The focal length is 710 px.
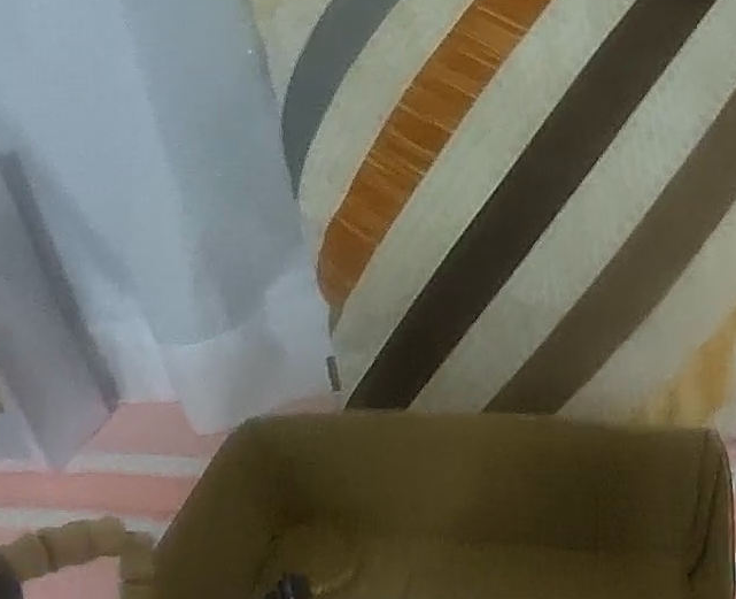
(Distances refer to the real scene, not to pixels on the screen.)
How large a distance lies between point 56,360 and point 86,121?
0.764ft

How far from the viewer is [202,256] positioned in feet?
1.774

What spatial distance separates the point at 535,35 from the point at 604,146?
8.0 cm

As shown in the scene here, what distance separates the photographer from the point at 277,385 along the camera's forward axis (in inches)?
23.71

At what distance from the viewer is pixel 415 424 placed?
1.260ft

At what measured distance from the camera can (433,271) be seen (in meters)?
0.453

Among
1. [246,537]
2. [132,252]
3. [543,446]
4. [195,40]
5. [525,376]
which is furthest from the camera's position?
[132,252]

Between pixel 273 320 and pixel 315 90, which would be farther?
pixel 273 320

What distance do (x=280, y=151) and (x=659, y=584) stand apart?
403 mm

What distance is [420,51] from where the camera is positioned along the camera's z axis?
0.431 metres

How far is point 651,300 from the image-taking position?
1.346 feet

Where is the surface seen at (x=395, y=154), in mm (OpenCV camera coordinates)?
(18, -94, 449)

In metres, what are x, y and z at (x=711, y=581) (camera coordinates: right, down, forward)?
(0.167, 0.125, 0.288)

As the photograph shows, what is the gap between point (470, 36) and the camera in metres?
0.419

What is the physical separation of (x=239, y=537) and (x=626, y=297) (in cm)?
28.0

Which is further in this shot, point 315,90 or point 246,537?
point 315,90

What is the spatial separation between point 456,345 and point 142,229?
0.859ft

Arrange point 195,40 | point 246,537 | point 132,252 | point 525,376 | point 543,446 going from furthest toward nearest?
point 132,252, point 195,40, point 525,376, point 246,537, point 543,446

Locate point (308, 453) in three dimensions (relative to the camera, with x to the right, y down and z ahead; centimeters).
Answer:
(-3.6, 9.3, 41.9)

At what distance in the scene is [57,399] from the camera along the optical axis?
0.616 meters

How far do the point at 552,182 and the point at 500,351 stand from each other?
0.379 ft

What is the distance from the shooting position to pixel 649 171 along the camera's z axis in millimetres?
398

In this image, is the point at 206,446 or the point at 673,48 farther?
the point at 206,446
